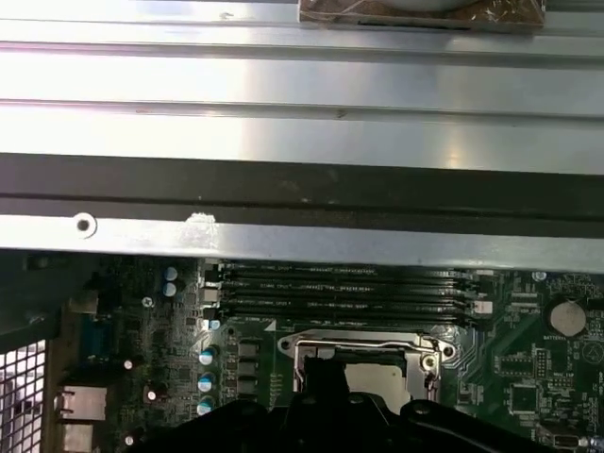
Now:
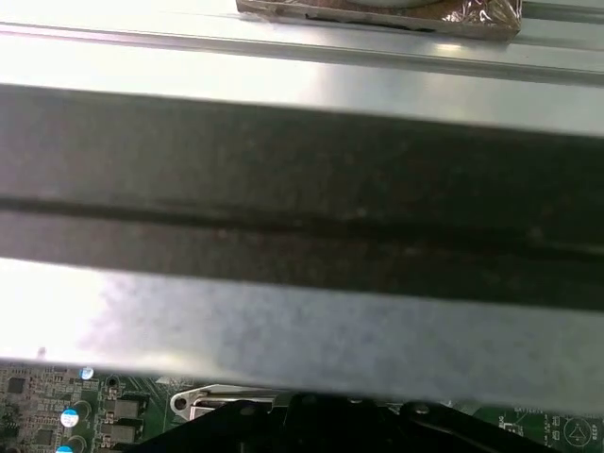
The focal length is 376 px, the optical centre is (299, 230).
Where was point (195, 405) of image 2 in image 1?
[298, 345]
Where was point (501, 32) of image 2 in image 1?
[526, 28]
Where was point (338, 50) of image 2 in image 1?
[386, 50]
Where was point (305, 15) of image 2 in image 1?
[357, 22]
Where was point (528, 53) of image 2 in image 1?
[551, 43]
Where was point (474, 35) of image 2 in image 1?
[503, 30]
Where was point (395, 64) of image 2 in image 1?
[436, 60]
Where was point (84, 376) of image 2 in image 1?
[212, 327]
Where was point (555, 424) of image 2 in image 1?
[575, 347]
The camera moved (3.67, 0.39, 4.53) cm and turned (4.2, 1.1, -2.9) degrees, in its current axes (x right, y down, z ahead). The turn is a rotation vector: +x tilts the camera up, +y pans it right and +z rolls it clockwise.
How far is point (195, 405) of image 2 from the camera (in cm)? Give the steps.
Same point in image 1: (298, 345)
Lens distortion: small
With the camera's turn undone = (298, 345) rotated by (-4.2, -1.1, 2.9) degrees = (284, 376)
Shift in x = 284 - 195 = 89 px
Pixels from centre = 284 - 299 = -15 px
Depth = (focal length * move right - pixels from centre * move ahead) / shift = (376 * 3.67 - (-15) * 4.53) / 89 = (1379.92 - (-67.95)) / 89 = 1447.87 / 89 = 16.3 cm
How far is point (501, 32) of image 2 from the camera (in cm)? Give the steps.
Same point in image 1: (526, 28)
Lens distortion: small
With the camera's turn undone = (526, 28) rotated by (-4.2, -1.1, 2.9) degrees = (518, 75)
Shift in y = 75 - 32 = 43 px
Pixels from centre = 75 - 230 = -155 px
Depth = (focal length * move down - pixels from centre * move ahead) / shift = (376 * 0.39 - (-155) * 4.53) / 43 = (146.64 - (-702.15)) / 43 = 848.79 / 43 = 19.7 cm
